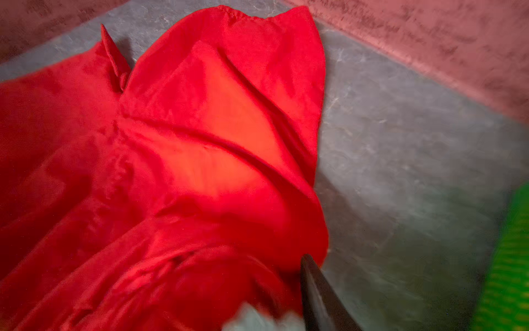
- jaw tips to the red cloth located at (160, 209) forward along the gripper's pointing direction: 9.0 cm
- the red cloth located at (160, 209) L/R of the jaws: left
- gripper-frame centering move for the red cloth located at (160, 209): left by 10.3 cm, then down by 4.2 cm
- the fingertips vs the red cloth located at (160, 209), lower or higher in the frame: lower
